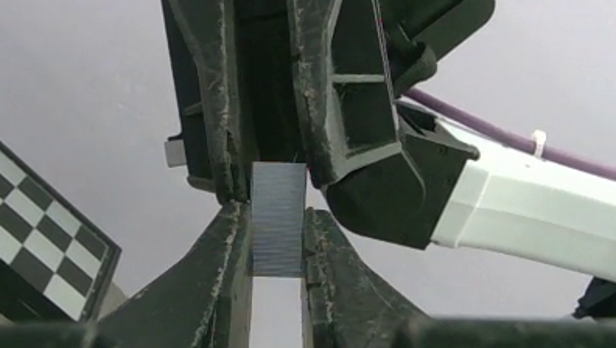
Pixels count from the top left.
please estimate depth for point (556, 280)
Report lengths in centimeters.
around 74.9 centimetres
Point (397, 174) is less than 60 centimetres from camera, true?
yep
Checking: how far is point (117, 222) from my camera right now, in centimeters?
around 73.7 centimetres
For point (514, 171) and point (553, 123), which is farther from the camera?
point (553, 123)
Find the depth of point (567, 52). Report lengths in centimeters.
around 70.1 centimetres
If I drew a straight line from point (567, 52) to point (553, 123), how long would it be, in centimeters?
around 7.6 centimetres
